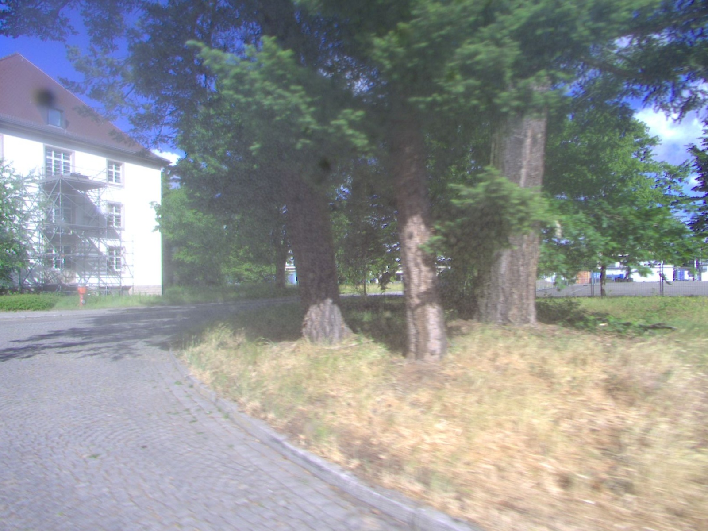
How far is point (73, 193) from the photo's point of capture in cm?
3480

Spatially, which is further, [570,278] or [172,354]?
[172,354]

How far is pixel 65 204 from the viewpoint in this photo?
34.5 m

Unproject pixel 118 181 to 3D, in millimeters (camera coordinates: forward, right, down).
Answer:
(37948, -19933, -6847)

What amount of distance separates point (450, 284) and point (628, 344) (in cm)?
680

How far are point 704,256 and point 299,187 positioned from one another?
7.22 m

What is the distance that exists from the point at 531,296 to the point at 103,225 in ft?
124

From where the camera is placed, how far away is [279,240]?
121 ft

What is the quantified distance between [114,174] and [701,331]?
40992 millimetres

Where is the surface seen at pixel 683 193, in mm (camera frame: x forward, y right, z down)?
(19727, 15464, -3240)

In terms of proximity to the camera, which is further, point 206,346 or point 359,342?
point 206,346

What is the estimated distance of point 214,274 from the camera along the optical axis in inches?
2129

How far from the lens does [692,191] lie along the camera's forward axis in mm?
20285

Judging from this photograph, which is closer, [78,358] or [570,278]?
[570,278]

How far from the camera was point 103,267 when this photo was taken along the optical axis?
36596 mm

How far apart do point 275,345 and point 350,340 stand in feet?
4.43

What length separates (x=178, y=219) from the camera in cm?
2978

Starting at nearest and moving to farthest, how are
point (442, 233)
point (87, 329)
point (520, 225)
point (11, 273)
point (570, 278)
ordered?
point (520, 225) < point (442, 233) < point (570, 278) < point (87, 329) < point (11, 273)

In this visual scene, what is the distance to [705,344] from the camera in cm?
586

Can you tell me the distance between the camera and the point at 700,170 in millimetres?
21009

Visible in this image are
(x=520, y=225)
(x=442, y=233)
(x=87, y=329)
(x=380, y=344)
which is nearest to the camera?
(x=520, y=225)

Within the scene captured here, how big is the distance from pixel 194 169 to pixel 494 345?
224 inches

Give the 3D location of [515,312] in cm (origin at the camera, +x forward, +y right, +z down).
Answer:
(721, 274, 76)
